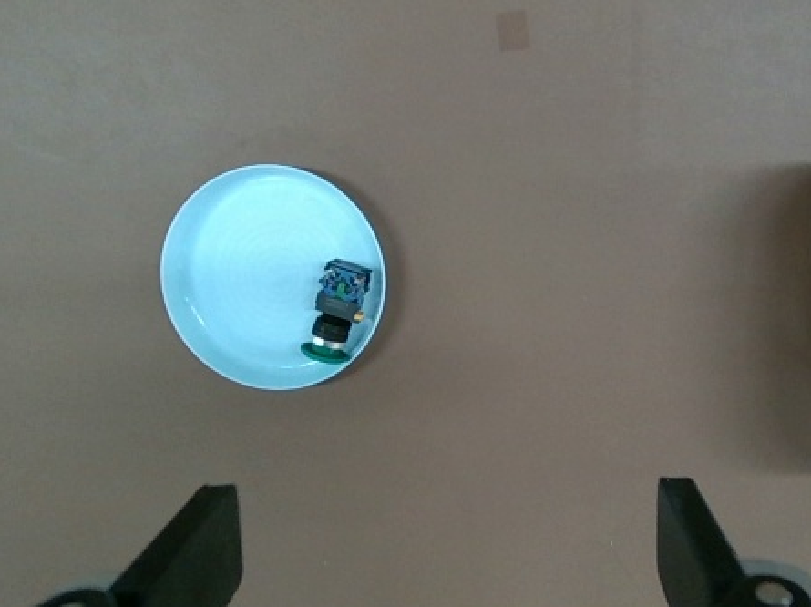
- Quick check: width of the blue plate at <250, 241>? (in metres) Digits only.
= 0.183
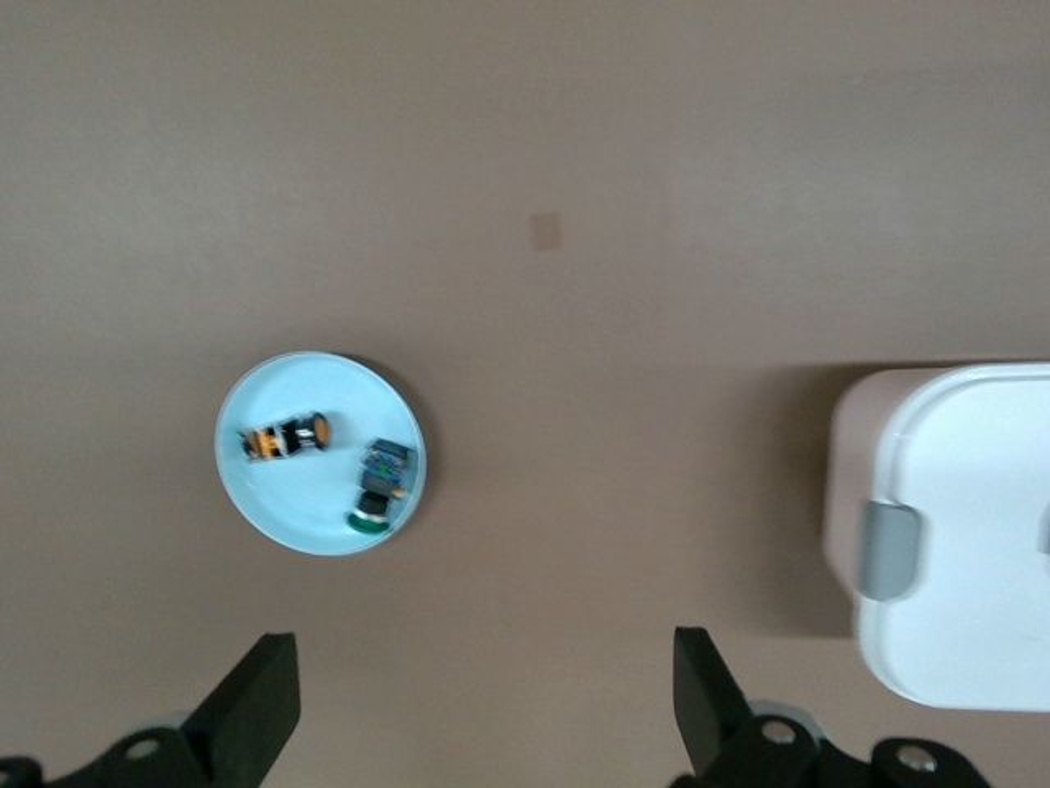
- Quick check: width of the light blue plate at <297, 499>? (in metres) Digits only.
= 0.190
